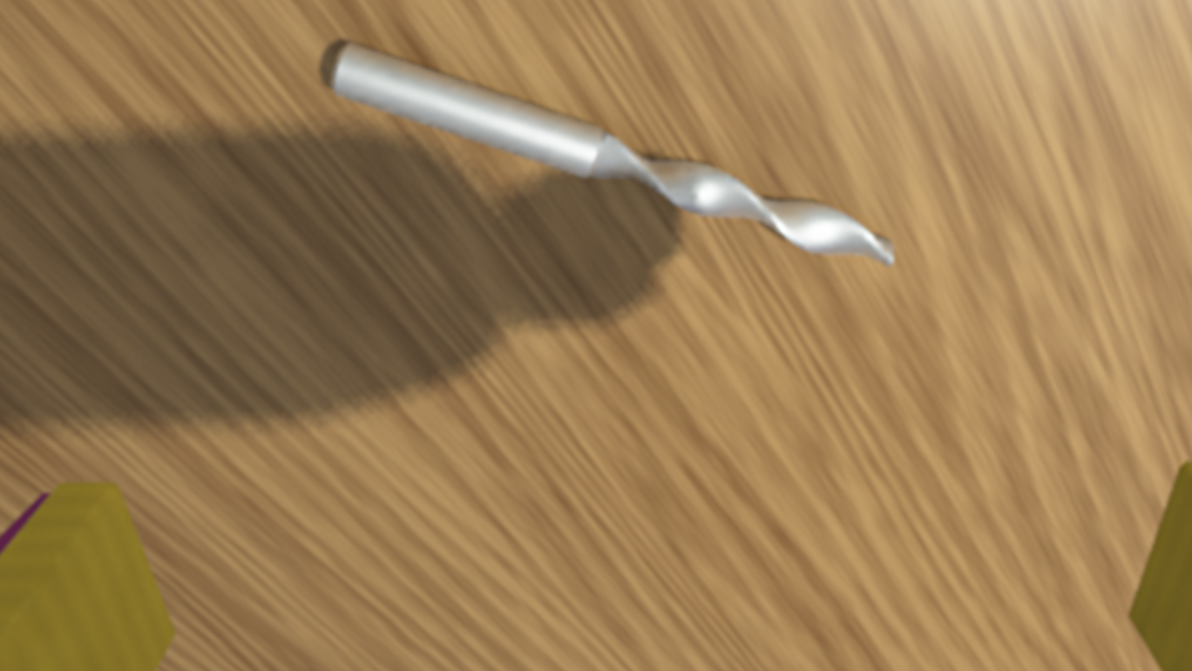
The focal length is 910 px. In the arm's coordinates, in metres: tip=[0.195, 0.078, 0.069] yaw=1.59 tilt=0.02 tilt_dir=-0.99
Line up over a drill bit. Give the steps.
Drill bit: at (585, 151)
Going straight down, the gripper lands at: (648, 173)
Offset right in the picture ≈ -0.011 m
Offset up in the picture ≈ 0.004 m
Picture right, in the arm's axes = (cos(yaw), sin(yaw)) = (cos(1.59), sin(1.59)) = (-0.019, 1.000)
Picture up, in the arm's axes = (-sin(yaw), cos(yaw)) = (-1.000, -0.019)
Move = offset right * picture right + offset up * picture up = -0.011 * (-0.019, 1.000) + 0.004 * (-1.000, -0.019) = (-0.004, -0.011) m
New position = tip + move = (0.195, 0.078) + (-0.004, -0.011) = (0.191, 0.067) m
Distance to move = sqrt((-0.004)^2 + (-0.011)^2) = 0.012 m
Lined up before moving (within 0.02 m)? 0.012 < 0.02, so yes
